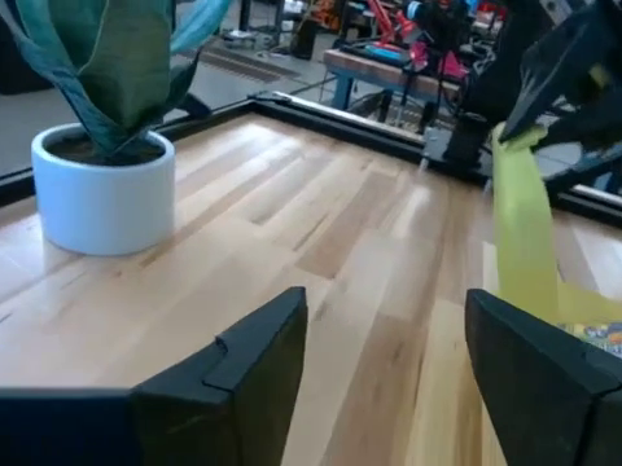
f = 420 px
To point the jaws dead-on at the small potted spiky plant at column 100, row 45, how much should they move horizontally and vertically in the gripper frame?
Left: 155 millimeters and up: 77 millimeters
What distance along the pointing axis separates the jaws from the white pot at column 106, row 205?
Approx. 193 millimeters
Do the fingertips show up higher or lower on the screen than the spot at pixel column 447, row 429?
Higher
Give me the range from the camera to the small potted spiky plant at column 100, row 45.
Approx. 235 millimeters
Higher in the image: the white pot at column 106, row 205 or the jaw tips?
The white pot at column 106, row 205
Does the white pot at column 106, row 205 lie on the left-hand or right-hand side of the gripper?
Left
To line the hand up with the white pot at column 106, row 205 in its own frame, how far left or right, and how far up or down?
Left: 190 millimeters and down: 26 millimeters
